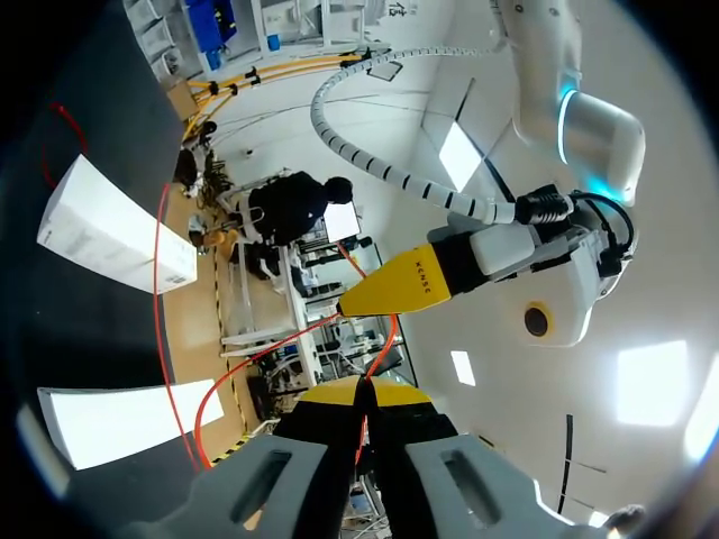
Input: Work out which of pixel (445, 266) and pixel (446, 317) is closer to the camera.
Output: Pixel (445, 266)
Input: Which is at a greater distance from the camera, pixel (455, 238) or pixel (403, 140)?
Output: Pixel (403, 140)
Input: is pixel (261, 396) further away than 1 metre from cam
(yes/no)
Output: Yes
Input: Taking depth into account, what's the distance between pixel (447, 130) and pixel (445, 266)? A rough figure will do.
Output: Roughly 2.8 metres
